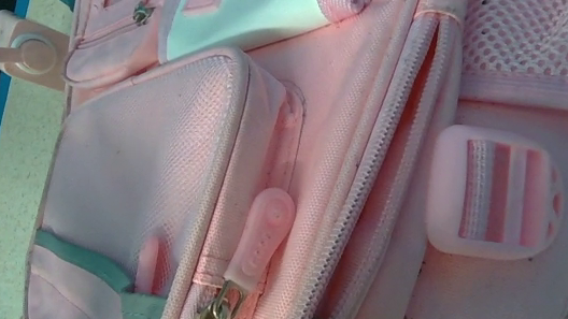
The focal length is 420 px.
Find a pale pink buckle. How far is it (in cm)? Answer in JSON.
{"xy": [495, 203], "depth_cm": 11.2}
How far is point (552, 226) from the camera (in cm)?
11.6
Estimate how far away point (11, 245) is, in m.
0.504
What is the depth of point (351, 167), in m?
0.117
